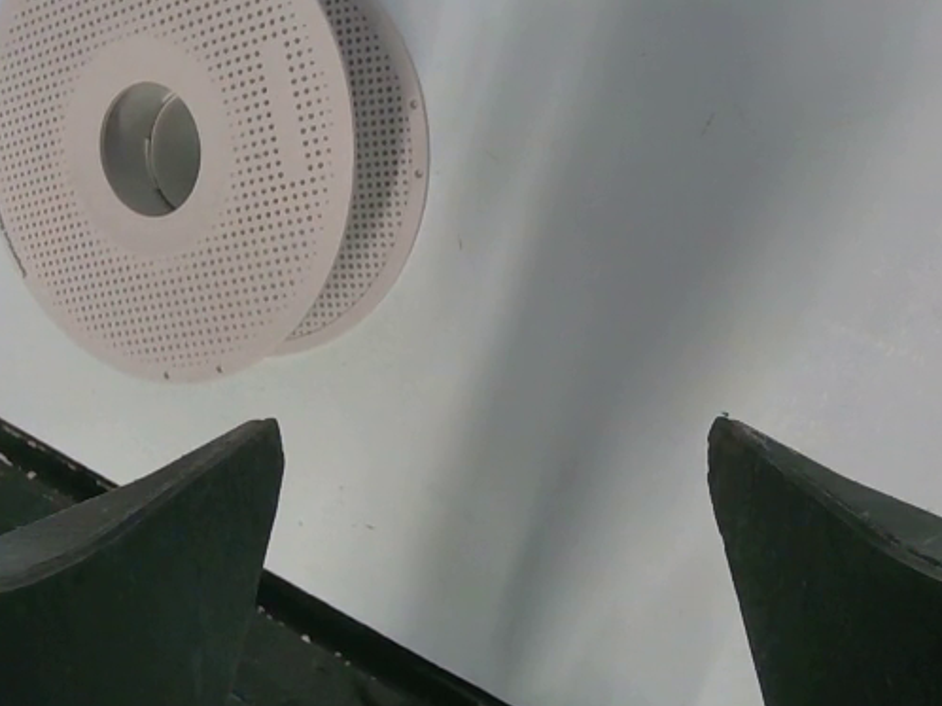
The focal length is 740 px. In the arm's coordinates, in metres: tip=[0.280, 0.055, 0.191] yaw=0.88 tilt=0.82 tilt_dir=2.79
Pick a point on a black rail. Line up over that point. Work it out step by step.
Black rail: pixel (396, 705)
Where the gripper would land: (638, 337)
Offset right in the picture ≈ -0.125 m
Offset up in the picture ≈ -0.202 m
Picture right, in the arm's axes = (cos(yaw), sin(yaw)) = (cos(0.88), sin(0.88)) = (0.637, 0.771)
Picture up, in the arm's axes = (-sin(yaw), cos(yaw)) = (-0.771, 0.637)
Move = offset right × picture right + offset up × picture up = -0.125 × (0.637, 0.771) + (-0.202) × (-0.771, 0.637) = (0.076, -0.225) m
New position = tip + move = (0.280, 0.055) + (0.076, -0.225) = (0.356, -0.170) m
Length of the move = √(0.076² + (-0.225)²) = 0.237 m
Lined up to begin with (within 0.02 m)? 0.237 ≥ 0.02, so no
